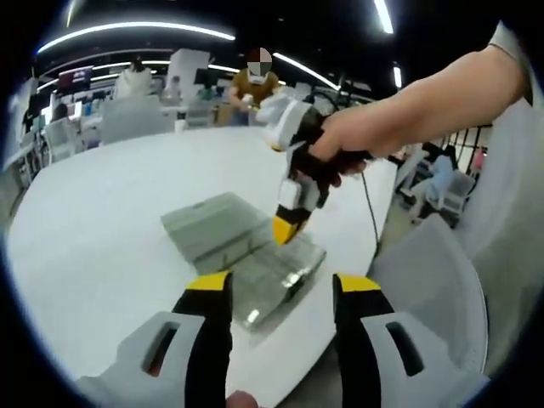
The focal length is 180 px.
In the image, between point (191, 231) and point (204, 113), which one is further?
point (204, 113)

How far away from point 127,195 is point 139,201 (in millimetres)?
53

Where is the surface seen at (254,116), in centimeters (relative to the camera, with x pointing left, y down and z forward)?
(22.6, -73.7, 150.4)

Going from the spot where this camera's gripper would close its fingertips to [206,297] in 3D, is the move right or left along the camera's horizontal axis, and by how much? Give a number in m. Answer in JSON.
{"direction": "left", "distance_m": 0.034}

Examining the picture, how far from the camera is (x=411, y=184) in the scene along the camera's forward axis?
108.18 inches

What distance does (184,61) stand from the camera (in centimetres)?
335.2

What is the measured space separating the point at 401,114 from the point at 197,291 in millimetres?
220

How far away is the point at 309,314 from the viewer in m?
0.214

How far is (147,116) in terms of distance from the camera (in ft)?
2.856

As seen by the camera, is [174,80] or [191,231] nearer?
[191,231]

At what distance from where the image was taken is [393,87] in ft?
11.880

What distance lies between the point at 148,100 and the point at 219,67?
4.319 meters

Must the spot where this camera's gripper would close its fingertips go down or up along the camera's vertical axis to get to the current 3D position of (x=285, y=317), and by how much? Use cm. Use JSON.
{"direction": "down", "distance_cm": 11.1}

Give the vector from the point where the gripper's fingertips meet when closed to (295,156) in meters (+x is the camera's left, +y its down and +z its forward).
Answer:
(-0.019, -0.095, 0.068)

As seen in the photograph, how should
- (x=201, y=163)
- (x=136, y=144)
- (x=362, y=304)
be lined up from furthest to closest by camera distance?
(x=136, y=144)
(x=201, y=163)
(x=362, y=304)

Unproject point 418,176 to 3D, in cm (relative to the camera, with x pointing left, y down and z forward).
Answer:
(-252.8, -39.2, 256.4)

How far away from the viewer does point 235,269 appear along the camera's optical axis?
26.1 cm

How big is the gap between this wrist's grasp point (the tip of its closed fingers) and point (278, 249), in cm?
20.0

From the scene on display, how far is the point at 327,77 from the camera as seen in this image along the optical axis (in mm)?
4073

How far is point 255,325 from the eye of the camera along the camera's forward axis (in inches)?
7.38

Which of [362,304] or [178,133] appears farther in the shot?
[178,133]

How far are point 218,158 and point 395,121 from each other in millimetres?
627

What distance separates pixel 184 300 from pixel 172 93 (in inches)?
175.47

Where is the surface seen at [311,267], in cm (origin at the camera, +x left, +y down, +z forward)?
(-5.4, 11.7, 28.7)

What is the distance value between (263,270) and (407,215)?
11.185ft

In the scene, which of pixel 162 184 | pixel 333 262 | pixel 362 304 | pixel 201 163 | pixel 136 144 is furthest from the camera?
pixel 136 144

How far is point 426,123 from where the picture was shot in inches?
5.06
